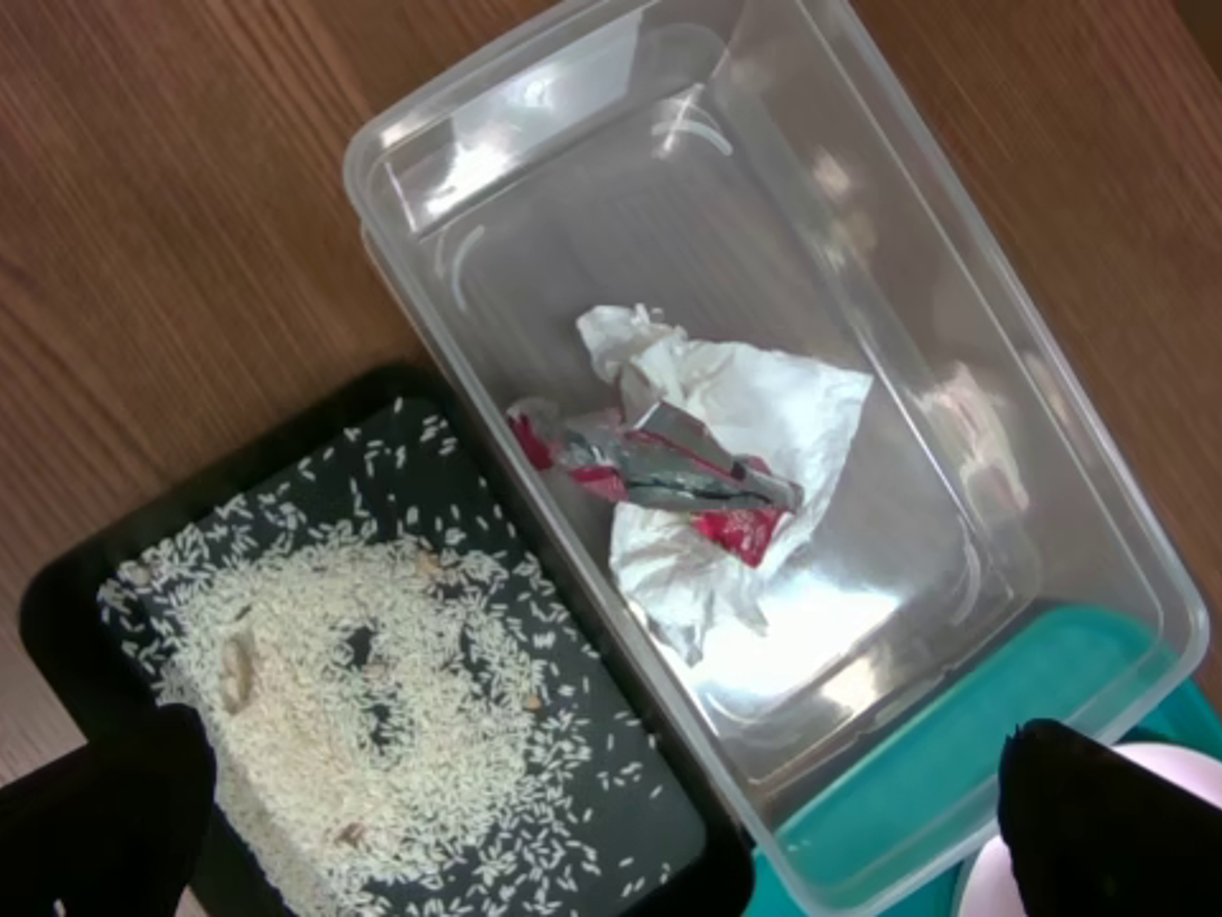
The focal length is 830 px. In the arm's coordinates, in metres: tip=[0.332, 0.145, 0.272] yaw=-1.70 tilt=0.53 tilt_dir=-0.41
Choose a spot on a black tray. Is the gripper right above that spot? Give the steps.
Black tray: at (75, 635)
Where the gripper would land: (508, 564)
Gap right in the image ≈ -0.179 m
Gap up in the image ≈ -0.030 m
Image right, in the arm's axes = (cos(yaw), sin(yaw)) = (cos(-1.70), sin(-1.70)) = (-0.129, -0.992)
Image up, in the arm's axes = (-sin(yaw), cos(yaw)) = (0.992, -0.129)
Move = gap right × image right + gap up × image up = -0.179 × (-0.129, -0.992) + (-0.030) × (0.992, -0.129) = (-0.007, 0.181) m
Target = tip + move = (0.332, 0.145) + (-0.007, 0.181) = (0.325, 0.326) m
Distance to move = √((-0.007)² + 0.181²) = 0.181 m
Lined up (within 0.02 m)? 0.181 ≥ 0.02, so no
